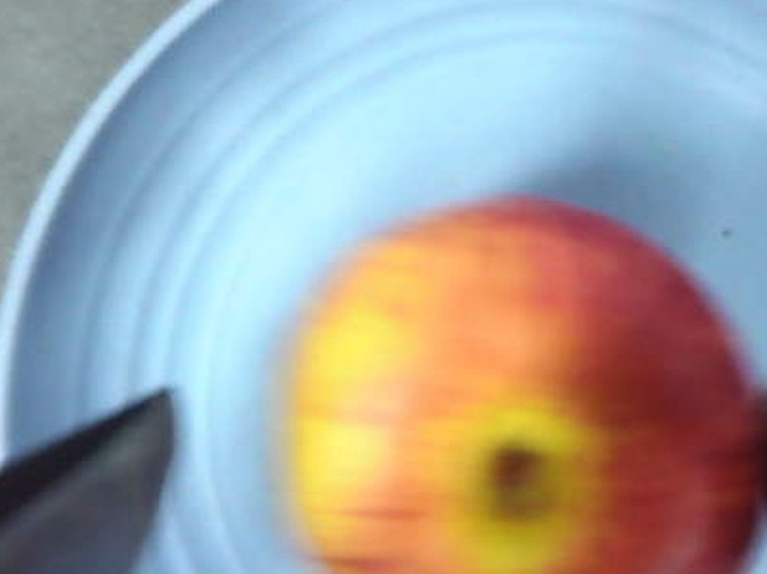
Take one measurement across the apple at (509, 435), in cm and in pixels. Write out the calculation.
True span ≈ 6.5 cm
Opposite edges: (289, 386), (759, 492)
Apparent span = sqrt((759 - 289)^2 + (492 - 386)^2) = 482 px
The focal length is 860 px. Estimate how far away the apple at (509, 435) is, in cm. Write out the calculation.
Depth = focal length * true span / apparent span = 860 * 6.5 / 482 = 11.6 cm
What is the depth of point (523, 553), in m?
0.107
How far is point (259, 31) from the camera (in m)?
0.166
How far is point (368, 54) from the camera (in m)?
0.176
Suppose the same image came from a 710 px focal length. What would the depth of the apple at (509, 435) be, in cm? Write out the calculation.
Depth = focal length * true span / apparent span = 710 * 6.5 / 482 = 9.6 cm
